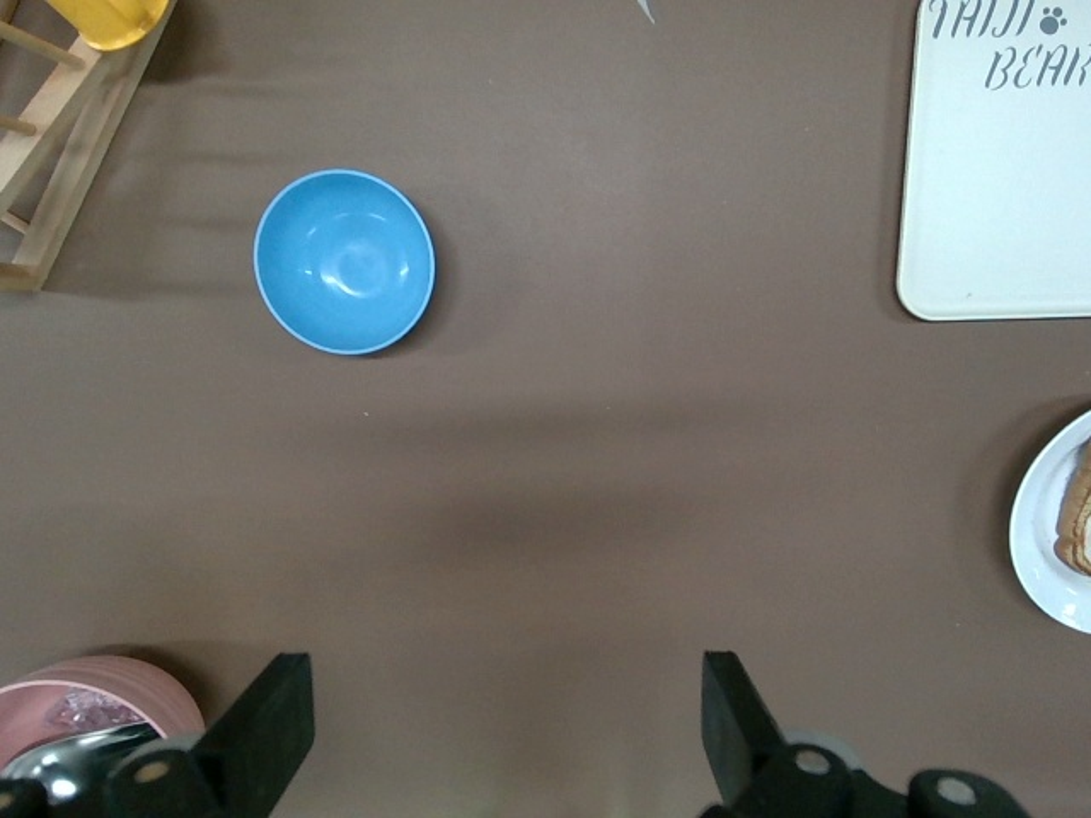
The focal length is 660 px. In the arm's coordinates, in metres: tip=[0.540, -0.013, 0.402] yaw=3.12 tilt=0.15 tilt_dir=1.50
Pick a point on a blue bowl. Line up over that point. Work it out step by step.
Blue bowl: at (343, 246)
Going straight down, the gripper lands at: (541, 376)
Offset right in the picture ≈ -0.153 m
Offset up in the picture ≈ 0.110 m
Picture right, in the arm's axes = (cos(yaw), sin(yaw)) = (cos(3.12), sin(3.12)) = (-1.000, 0.022)
Picture up, in the arm's axes = (-sin(yaw), cos(yaw)) = (-0.022, -1.000)
Move = offset right × picture right + offset up × picture up = -0.153 × (-1.000, 0.022) + 0.110 × (-0.022, -1.000) = (0.151, -0.113) m
Target = tip + move = (0.540, -0.013) + (0.151, -0.113) = (0.691, -0.126) m
Distance to move = √(0.151² + (-0.113)²) = 0.189 m
Lined up before the move (within 0.02 m)? 0.189 ≥ 0.02, so no
